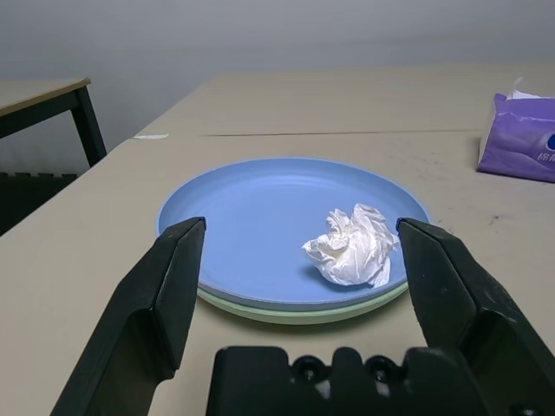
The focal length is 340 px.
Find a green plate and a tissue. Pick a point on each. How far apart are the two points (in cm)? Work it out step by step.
Green plate: at (274, 316), depth ≈ 17.5 cm
Tissue: at (349, 255), depth ≈ 19.1 cm
Offset in the image plane ≈ 5.2 cm
Depth offset = 19.1 − 17.5 = 1.6 cm
Distance = √(offset in the image plane² + depth offset²) = √(5.2² + 1.6²) = 5.4 cm
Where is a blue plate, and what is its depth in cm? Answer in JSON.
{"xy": [263, 207], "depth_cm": 29.0}
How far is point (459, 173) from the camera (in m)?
0.35
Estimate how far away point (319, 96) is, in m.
0.69
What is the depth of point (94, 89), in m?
1.48
